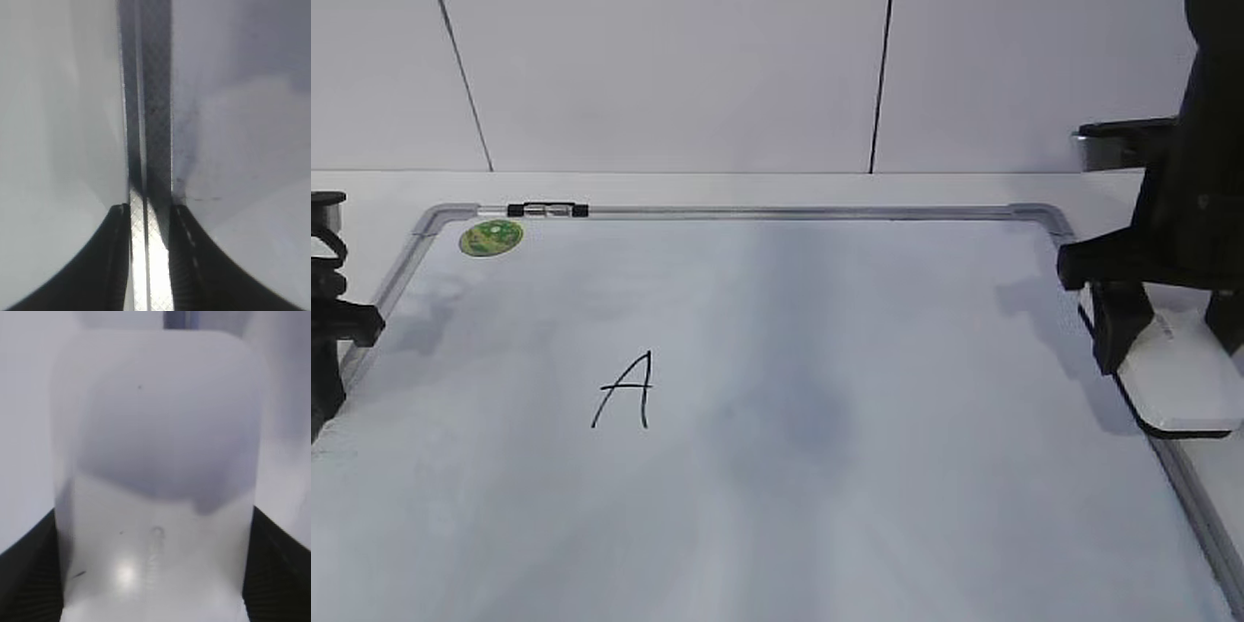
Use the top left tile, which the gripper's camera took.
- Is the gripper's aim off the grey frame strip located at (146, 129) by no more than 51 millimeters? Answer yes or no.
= yes
